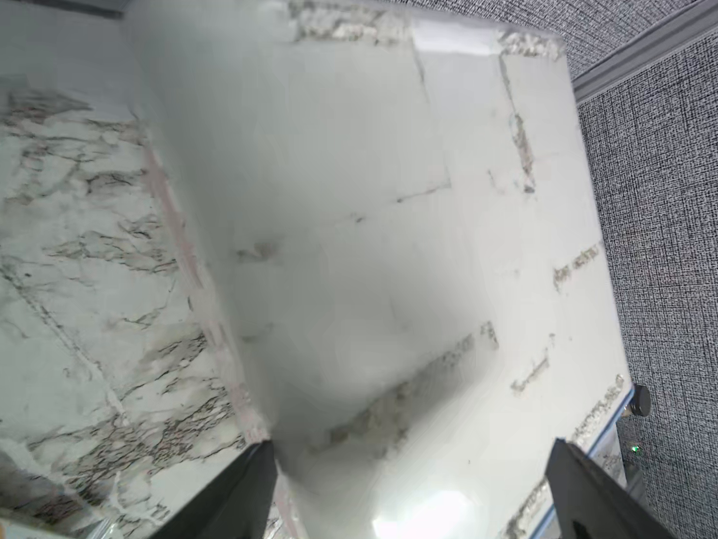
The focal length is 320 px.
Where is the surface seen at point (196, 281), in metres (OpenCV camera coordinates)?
(-0.127, 0.009, 0.281)

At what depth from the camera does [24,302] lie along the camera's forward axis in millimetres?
239

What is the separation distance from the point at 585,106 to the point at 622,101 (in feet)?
0.214

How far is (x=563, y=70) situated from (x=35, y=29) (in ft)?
1.112

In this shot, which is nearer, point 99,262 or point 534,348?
point 534,348

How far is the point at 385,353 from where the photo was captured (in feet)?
0.303

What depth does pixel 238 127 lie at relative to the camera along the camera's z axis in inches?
3.23

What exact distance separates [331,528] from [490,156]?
12.6 cm

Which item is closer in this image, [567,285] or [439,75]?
[439,75]

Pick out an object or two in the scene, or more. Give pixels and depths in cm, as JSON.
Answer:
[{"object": "white cabinet", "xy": [386, 181], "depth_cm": 9.7}]

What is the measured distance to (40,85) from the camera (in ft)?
0.834

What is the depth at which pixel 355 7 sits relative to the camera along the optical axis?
9.6 centimetres

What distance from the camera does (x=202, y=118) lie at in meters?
0.082

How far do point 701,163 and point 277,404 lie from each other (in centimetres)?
69.3

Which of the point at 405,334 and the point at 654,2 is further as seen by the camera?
the point at 654,2

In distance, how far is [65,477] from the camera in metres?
0.237

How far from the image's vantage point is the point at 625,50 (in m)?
0.492

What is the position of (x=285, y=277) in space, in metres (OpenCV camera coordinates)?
(-0.017, 0.002, 0.084)
